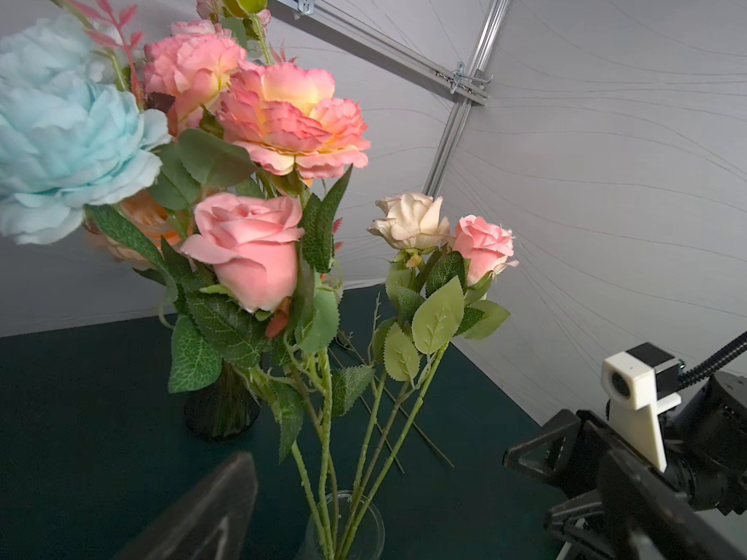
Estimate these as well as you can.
How far is the stem at column 324, row 529 from where the picture was taken? Roughly is fine.
Answer: ~30 cm
Is the target, the stem at column 324, row 529, left or right of where the fingers are?
Answer: left
